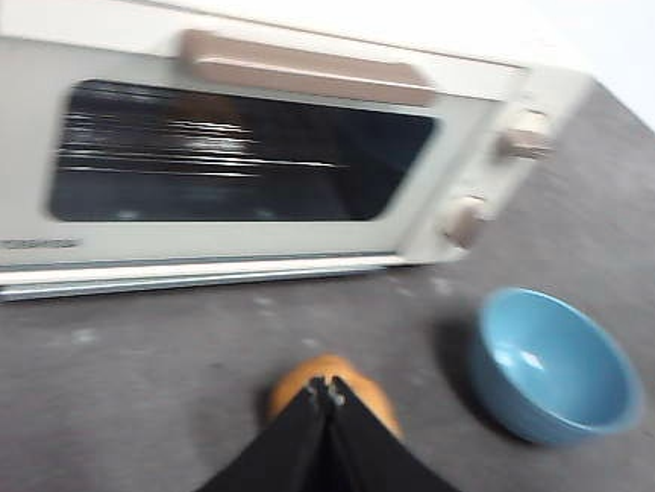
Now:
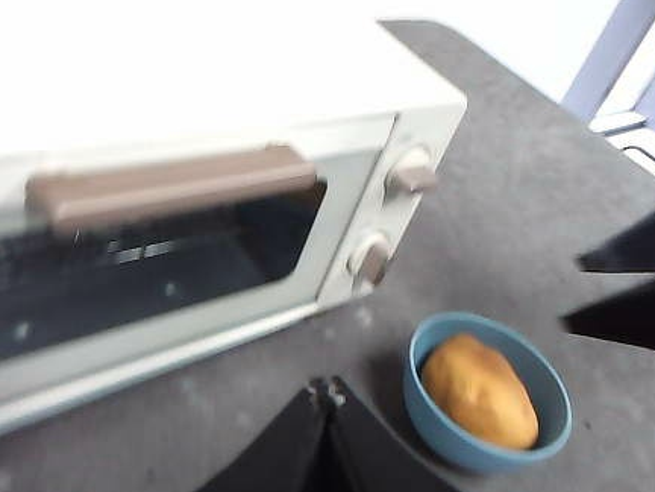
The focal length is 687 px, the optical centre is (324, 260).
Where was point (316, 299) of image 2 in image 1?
[396, 251]
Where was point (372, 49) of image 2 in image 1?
[505, 9]
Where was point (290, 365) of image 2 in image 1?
[360, 309]
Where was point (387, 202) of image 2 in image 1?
[493, 162]
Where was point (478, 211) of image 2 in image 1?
[571, 222]
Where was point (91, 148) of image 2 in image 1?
[239, 14]
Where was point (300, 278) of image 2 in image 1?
[386, 224]
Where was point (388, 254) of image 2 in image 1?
[482, 218]
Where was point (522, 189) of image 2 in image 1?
[620, 212]
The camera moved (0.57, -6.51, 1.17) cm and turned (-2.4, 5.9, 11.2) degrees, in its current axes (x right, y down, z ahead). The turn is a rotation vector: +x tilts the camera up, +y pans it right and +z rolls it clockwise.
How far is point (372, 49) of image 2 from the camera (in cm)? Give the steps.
Same point in image 1: (505, 9)
Lens distortion: small
Corrected for the turn = (505, 9) rotated by (2.4, -5.9, -11.2) degrees = (379, -43)
Parallax in y = -43 − 49 = -92 px
Pixels from centre = -43 − 260 = -303 px
Depth = (focal length × move down − pixels from centre × move ahead) ÷ parallax = (687 × (-6.51) − (-303) × 1.17) ÷ (-92) = (-4472.37 − (-354.51)) ÷ (-92) = -4117.86 ÷ (-92) = 44.8 cm
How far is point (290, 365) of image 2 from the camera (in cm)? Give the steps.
Same point in image 1: (360, 309)
Lens distortion: small
Corrected for the turn = (360, 309) rotated by (2.4, -5.9, -11.2) degrees = (296, 279)
Parallax in y = 279 − 365 = -86 px
Pixels from centre = 279 − 260 = 19 px
Depth = (focal length × move down − pixels from centre × move ahead) ÷ parallax = (687 × (-6.51) − 19 × 1.17) ÷ (-86) = (-4472.37 − 22.23) ÷ (-86) = -4494.6 ÷ (-86) = 52.3 cm
